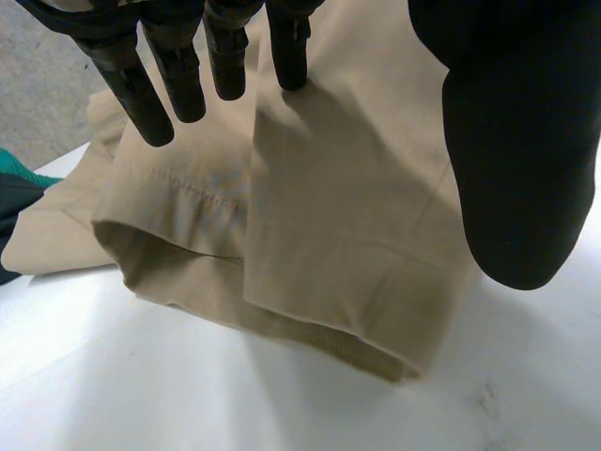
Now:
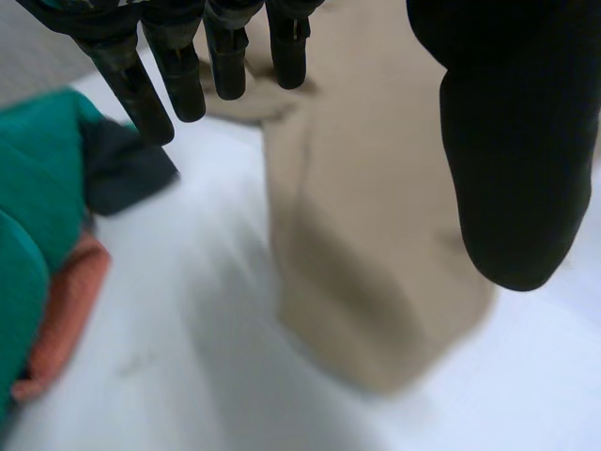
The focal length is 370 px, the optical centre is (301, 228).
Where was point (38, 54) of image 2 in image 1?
[52, 120]
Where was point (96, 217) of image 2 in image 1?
out of view
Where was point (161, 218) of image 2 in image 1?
[27, 293]
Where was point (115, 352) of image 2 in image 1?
out of view
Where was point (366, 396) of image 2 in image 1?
out of view
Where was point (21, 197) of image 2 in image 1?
out of view
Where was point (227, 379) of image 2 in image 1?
out of view
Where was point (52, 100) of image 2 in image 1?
out of view
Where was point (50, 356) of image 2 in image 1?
out of view
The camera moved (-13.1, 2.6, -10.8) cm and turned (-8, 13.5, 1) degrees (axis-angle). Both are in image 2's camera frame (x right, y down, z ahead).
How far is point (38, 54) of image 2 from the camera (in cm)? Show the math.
In image 1: (52, 120)
Lens distortion: small
With the camera's turn undone = (52, 120) rotated by (8, -13.5, -1) degrees = (-128, 34)
Disparity in x = -128 - 38 = -166 px
Pixels from centre = -128 - 301 = -429 px
Depth = (focal length * move right - pixels from centre * move ahead) / disparity = (370 * (-13.1) - (-429) * (-10.8)) / (-166) = (-4847 - 4633.2) / (-166) = -9480.2 / (-166) = 57.1 cm
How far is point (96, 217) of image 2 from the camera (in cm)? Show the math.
In image 1: out of view, so can't triangulate
Estimated depth ≈ 34.8 cm
